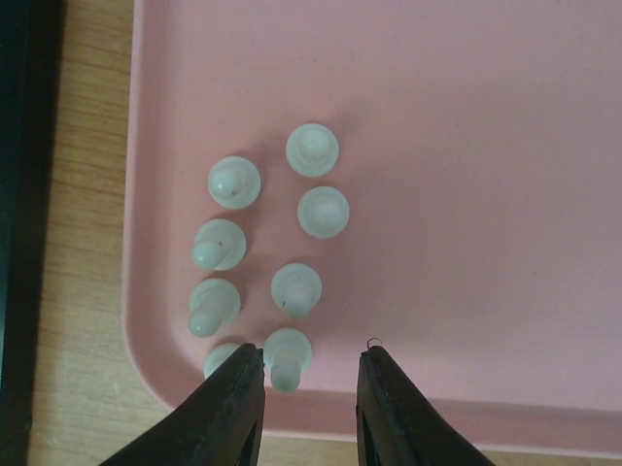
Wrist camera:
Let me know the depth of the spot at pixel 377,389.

0.073 m

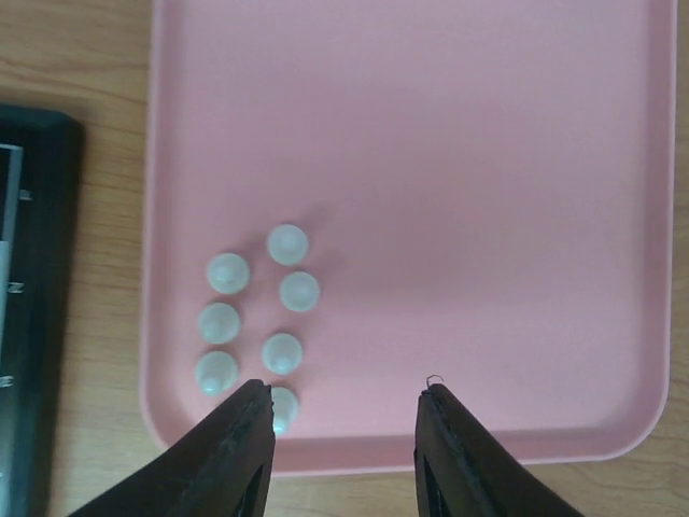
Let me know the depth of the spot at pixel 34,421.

0.145 m

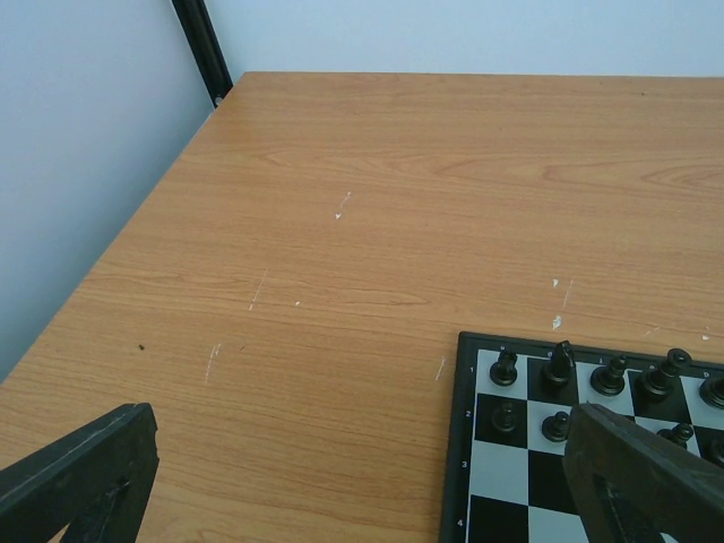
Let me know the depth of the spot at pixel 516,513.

0.243 m

